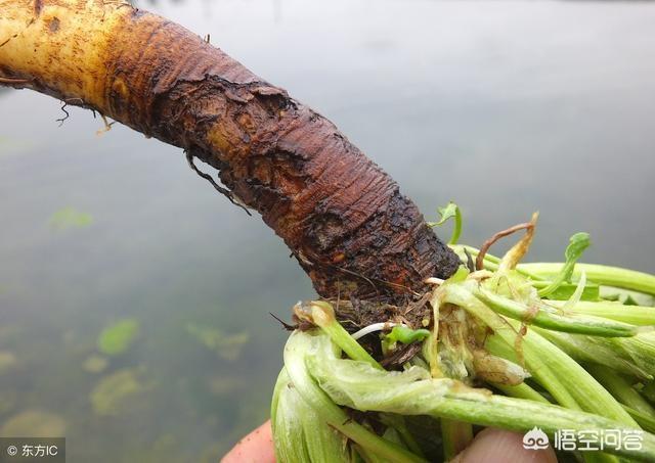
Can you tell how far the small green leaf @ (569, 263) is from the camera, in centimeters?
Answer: roughly 15.5 cm
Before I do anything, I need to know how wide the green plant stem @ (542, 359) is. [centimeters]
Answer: roughly 0.7 cm
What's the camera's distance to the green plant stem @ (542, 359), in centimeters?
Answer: roughly 15.0 cm
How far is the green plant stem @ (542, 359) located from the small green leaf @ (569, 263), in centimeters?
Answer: roughly 2.1 cm
